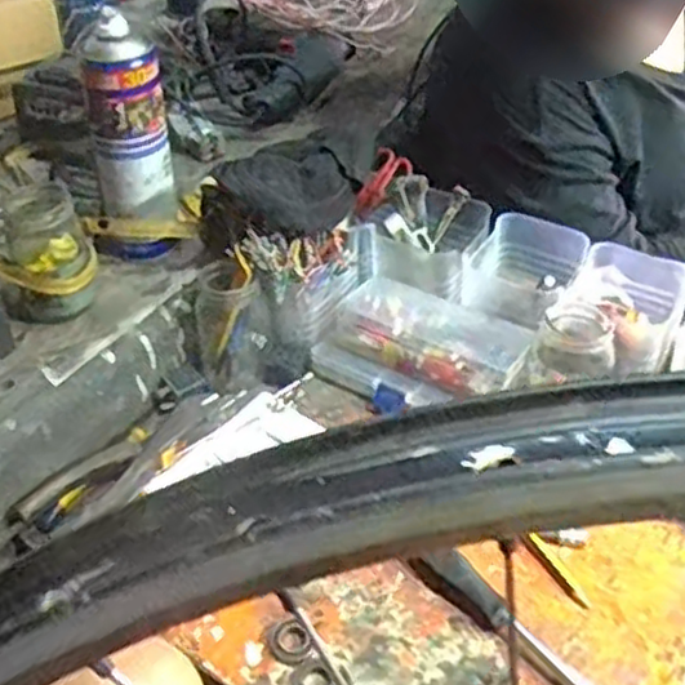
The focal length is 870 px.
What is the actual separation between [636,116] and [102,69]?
50.9 cm

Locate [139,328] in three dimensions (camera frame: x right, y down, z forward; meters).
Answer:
(-0.173, -0.013, 0.737)

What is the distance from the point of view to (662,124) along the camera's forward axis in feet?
2.827

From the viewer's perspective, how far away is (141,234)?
78.8 centimetres

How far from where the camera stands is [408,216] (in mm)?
826

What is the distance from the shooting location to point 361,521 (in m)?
0.156

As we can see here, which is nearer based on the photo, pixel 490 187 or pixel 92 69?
pixel 92 69

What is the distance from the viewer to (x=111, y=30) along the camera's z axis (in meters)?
0.657

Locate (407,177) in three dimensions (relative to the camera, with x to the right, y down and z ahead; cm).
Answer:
(6.3, -16.2, 84.1)

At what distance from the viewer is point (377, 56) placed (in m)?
1.128

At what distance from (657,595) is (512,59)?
1.550 feet

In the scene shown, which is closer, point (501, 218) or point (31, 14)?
point (501, 218)

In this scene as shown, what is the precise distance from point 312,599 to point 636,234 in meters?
0.467

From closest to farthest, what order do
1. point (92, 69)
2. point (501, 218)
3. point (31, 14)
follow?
1. point (92, 69)
2. point (501, 218)
3. point (31, 14)

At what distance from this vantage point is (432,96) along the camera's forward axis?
102.4 cm

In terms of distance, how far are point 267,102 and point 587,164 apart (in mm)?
362

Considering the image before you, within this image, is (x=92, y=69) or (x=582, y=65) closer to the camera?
(x=92, y=69)

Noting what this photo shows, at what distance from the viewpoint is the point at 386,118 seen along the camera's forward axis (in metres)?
1.015

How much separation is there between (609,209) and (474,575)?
0.414 m

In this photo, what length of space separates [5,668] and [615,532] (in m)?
0.553

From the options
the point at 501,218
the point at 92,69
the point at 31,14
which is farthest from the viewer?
the point at 31,14

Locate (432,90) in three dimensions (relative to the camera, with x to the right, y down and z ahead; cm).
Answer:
(10.8, -30.1, 102.1)

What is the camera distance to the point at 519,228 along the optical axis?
824 millimetres
